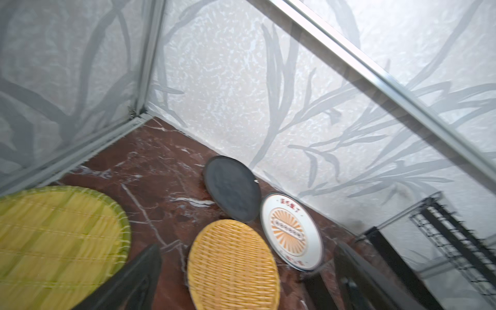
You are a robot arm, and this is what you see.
Input: Horizontal and vertical move so the jaws point at the yellow woven located at (233,276) (centimeters)? Number only. Positive means right and down.
Output: (-2, +23)
Input: Left/right offset of the black plate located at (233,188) with respect to the end effector (centimeters)? Number only. Use signs: + is right.
Output: -3
